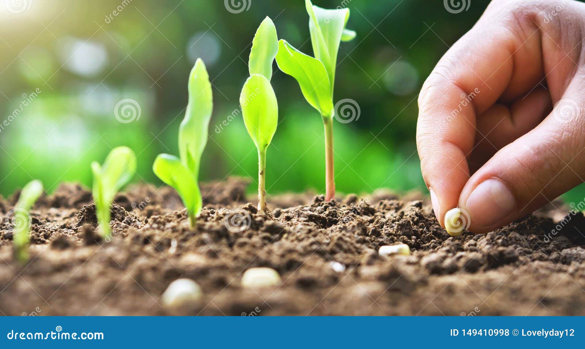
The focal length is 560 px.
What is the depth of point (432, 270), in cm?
14.4
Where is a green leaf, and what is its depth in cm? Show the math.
Pixel: (195, 118)
Edge pixels: (195, 178), (202, 61)
Size in pixels = √((202 - 195)² + (178 - 61)²) = 117 px
Physical size ≈ 3.1 cm
Depth = focal length · physical size / size in pixels = 560 · 3.1 / 117 = 14.8 cm
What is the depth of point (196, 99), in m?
0.15
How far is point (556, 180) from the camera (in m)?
0.18
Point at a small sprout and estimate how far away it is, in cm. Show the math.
Pixel: (261, 97)
Edge pixels: (259, 209), (266, 18)
Size in pixels = √((266 - 259)² + (209 - 18)²) = 191 px
Physical size ≈ 5.8 cm
Depth = focal length · physical size / size in pixels = 560 · 5.8 / 191 = 17.0 cm
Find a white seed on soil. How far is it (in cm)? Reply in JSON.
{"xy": [181, 293], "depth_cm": 12.2}
